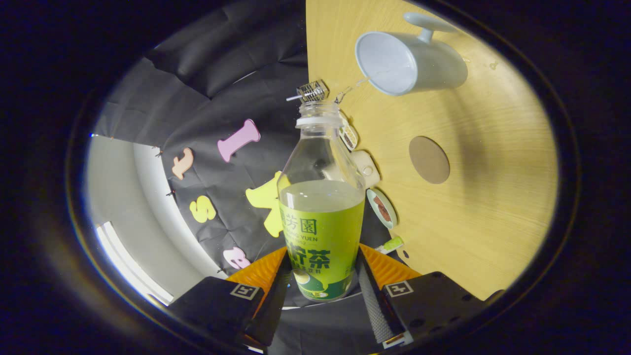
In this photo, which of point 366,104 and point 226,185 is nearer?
point 366,104

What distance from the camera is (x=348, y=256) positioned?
0.108m

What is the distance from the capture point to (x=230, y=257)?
0.894 m

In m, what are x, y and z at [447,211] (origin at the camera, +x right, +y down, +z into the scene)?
(0.298, 0.082, 0.273)

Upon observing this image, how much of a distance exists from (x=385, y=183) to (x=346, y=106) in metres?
0.392

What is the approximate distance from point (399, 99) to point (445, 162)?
0.168 meters

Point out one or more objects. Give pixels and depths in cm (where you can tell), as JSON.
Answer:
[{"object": "bottle", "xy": [321, 216], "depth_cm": 9.2}, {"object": "pale blue cup", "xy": [408, 61]}, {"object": "wooden table", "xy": [493, 197]}, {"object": "round brown coaster", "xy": [429, 159], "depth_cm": 27.4}]

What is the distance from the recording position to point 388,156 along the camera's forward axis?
47.2cm

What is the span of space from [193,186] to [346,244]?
111.7 centimetres

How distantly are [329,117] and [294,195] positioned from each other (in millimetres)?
64

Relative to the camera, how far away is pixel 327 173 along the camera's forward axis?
9.4 centimetres

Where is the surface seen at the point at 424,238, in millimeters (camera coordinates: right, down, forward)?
(393, 253, 464)

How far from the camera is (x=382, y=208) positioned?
2.115 feet

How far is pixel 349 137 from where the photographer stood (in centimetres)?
61.2

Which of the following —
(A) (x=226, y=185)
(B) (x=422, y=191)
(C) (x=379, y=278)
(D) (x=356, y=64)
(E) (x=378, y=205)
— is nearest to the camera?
(C) (x=379, y=278)

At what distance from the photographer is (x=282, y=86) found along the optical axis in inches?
27.66

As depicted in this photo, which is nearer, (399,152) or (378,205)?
(399,152)

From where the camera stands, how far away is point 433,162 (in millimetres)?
265
